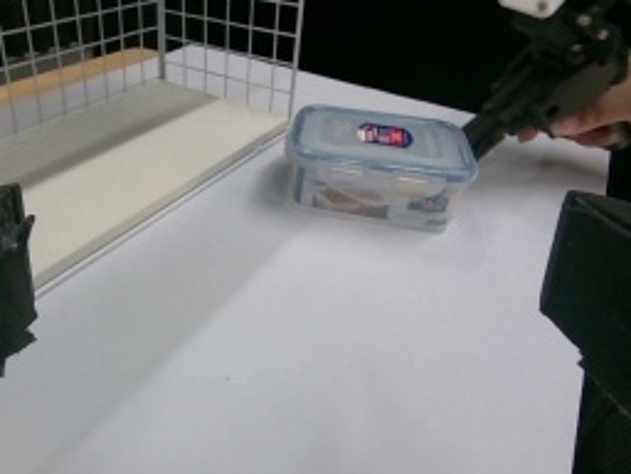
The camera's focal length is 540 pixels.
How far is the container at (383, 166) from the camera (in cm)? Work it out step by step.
Real span ≈ 12.4 cm
Edges: (287, 154), (473, 180)
Apparent span = √((473 − 287)² + (180 − 154)²) = 188 px
Depth = focal length × real span ÷ apparent span = 540 × 12.4 ÷ 188 = 35.6 cm
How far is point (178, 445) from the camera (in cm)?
22.4
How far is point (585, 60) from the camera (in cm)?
37.0
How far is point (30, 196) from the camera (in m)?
0.359
